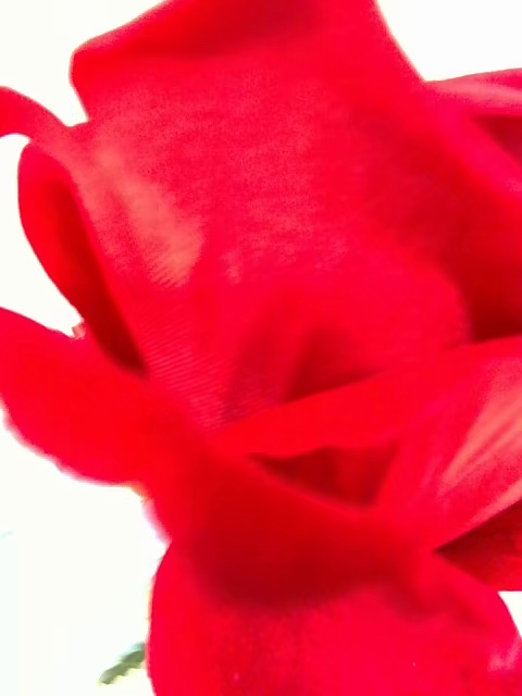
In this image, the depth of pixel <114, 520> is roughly 272 mm.
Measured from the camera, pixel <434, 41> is 251 mm away.
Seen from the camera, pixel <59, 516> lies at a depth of 289 mm.
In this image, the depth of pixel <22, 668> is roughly 277 mm.
